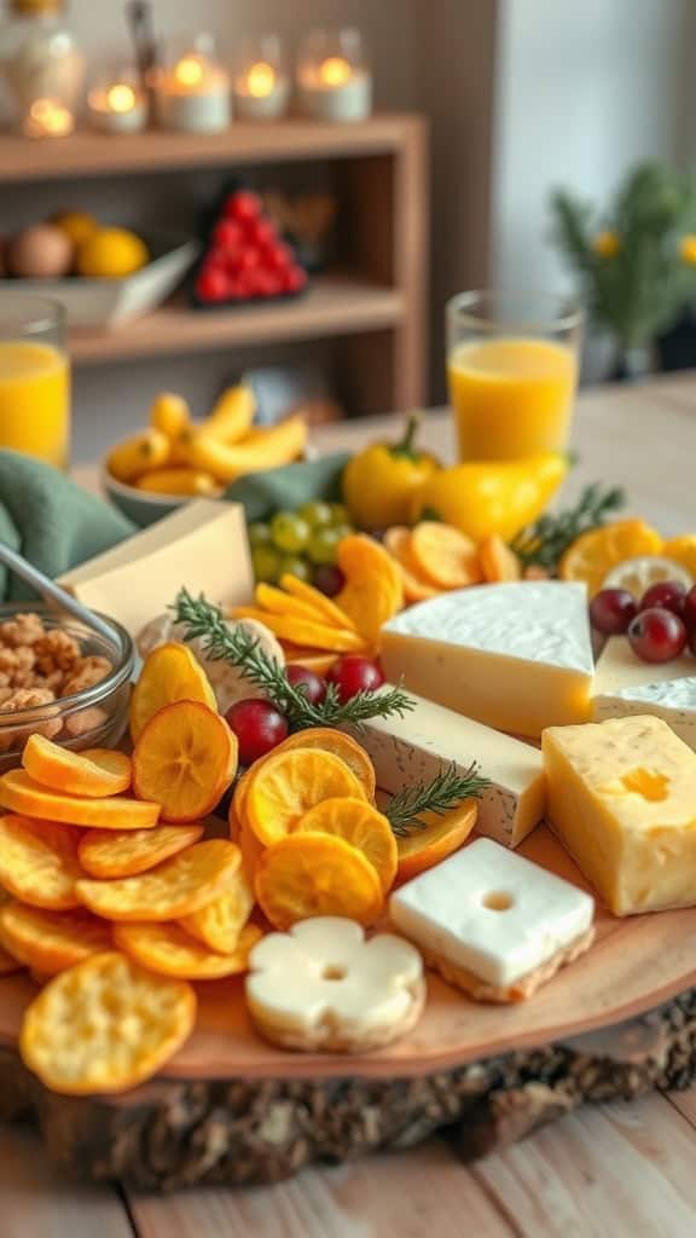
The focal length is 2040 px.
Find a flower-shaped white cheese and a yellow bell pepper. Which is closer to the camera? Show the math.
Flower-shaped white cheese: pixel (334, 987), depth ≈ 68.2 cm
Yellow bell pepper: pixel (492, 495), depth ≈ 101.7 cm
Depths: 68.2 < 101.7
Closer: flower-shaped white cheese
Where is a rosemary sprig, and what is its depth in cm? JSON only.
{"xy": [274, 675], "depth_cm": 81.2}
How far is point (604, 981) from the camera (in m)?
0.707
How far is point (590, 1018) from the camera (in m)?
0.693
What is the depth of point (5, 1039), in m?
0.692
